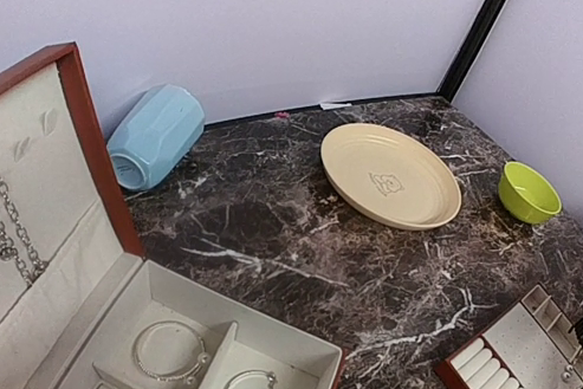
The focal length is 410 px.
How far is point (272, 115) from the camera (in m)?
0.574
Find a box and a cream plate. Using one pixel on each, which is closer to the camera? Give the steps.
Box: pixel (67, 374), depth ≈ 22.9 cm
Cream plate: pixel (383, 173), depth ≈ 54.1 cm
Depths: 22.9 < 54.1
Closer to the camera: box
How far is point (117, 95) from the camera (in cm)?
41.3
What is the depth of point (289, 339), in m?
0.303
